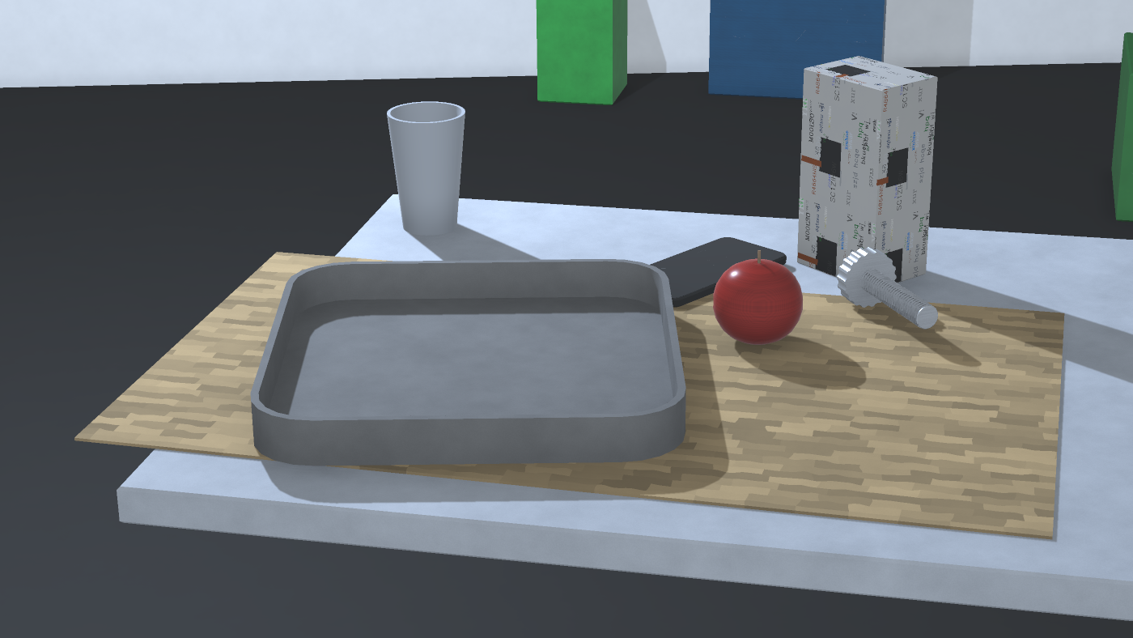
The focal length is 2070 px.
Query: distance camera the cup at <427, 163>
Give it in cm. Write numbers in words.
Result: one hundred eighty-five centimetres
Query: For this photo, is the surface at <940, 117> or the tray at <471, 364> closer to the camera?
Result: the tray at <471, 364>
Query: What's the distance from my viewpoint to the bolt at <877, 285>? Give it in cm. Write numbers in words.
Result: one hundred sixty-seven centimetres
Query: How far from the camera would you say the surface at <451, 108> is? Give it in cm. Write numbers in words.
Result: one hundred eighty-nine centimetres
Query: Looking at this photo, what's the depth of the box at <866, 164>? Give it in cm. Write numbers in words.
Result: one hundred seventy-two centimetres
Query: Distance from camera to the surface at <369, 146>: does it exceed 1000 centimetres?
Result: no
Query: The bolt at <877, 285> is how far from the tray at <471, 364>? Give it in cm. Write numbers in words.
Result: thirty-four centimetres
